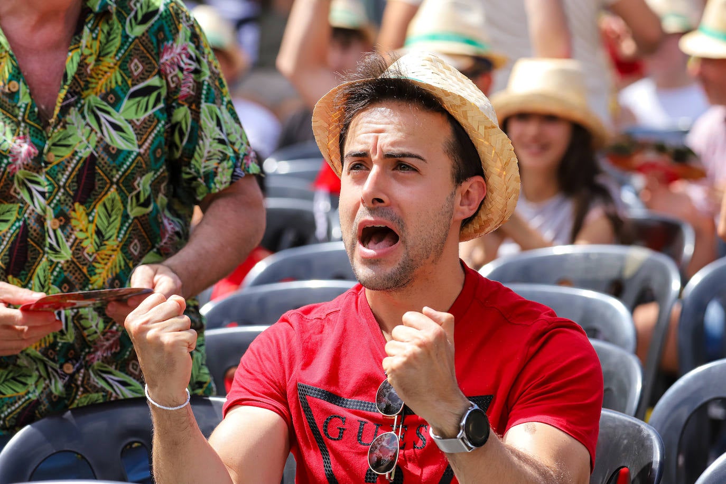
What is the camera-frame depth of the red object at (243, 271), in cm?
779.3
